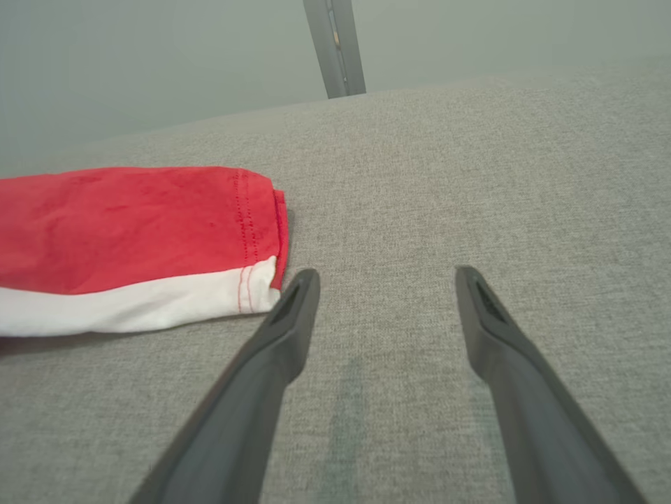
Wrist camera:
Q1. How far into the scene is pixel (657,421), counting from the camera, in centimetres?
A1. 9.9 cm.

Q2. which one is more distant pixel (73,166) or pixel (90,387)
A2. Pixel (73,166).

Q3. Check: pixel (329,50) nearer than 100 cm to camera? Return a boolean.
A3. True

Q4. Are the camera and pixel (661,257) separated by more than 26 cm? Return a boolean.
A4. False

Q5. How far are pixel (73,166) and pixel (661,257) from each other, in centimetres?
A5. 46.3 cm.

